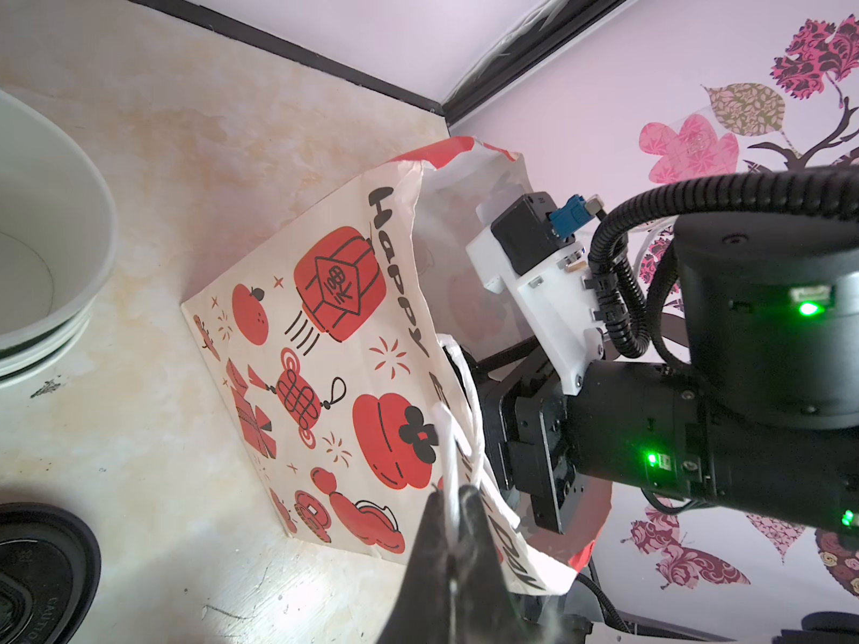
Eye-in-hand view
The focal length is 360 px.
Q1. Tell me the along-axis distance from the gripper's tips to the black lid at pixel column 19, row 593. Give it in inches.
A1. Approximately 1.8 inches

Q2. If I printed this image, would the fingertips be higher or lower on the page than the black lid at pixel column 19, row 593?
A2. Higher

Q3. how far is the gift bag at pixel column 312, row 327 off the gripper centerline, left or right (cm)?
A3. Left by 7.4 centimetres

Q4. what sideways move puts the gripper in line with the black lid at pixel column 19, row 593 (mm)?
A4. Left by 222 millimetres

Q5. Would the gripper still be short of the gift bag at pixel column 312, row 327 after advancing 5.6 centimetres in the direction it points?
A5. Yes

